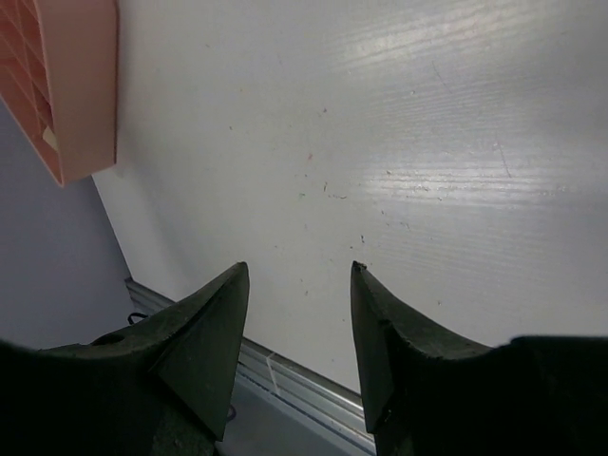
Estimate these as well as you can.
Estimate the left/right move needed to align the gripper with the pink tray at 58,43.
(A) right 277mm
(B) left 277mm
(B) left 277mm
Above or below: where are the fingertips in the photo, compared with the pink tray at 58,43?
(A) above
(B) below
(B) below
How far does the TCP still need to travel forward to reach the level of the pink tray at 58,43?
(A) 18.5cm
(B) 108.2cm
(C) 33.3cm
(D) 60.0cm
(C) 33.3cm
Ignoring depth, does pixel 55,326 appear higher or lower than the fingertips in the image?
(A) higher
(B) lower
(B) lower
